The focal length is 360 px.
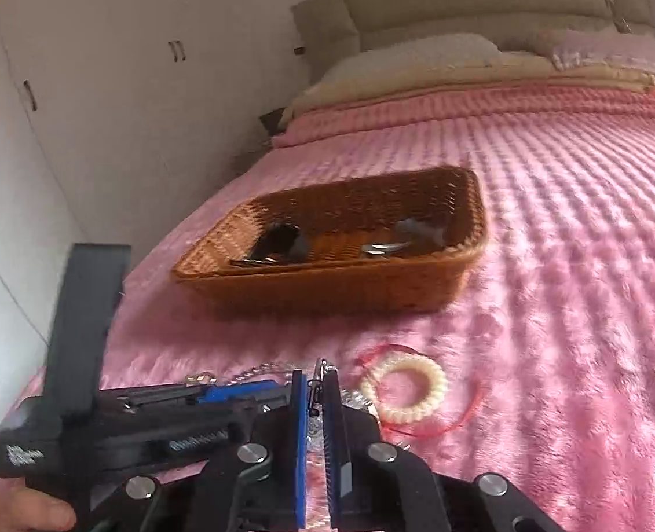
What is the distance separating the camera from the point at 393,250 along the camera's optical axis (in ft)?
1.046

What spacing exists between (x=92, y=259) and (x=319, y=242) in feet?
0.973

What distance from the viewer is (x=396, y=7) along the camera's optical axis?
1325 millimetres

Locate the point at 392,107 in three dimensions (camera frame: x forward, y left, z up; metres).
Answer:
(0.996, -0.198, 0.480)

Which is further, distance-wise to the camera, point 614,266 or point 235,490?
point 614,266

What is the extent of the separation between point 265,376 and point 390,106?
3.191ft

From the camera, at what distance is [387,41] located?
1.416 m

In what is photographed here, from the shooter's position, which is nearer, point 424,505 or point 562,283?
point 424,505

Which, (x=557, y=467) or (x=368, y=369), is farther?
(x=368, y=369)

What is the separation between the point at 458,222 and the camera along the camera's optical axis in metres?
0.319

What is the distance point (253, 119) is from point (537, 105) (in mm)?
1693

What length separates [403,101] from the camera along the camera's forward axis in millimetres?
1018

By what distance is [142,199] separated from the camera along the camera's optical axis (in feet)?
4.244

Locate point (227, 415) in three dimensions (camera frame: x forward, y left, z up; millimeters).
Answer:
(136, 42, -62)

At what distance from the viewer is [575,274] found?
9.93 inches

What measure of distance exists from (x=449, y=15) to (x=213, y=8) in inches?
53.06

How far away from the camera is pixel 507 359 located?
20.9 cm

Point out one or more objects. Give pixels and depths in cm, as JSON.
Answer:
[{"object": "wicker basket", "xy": [346, 292], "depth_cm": 26.9}]
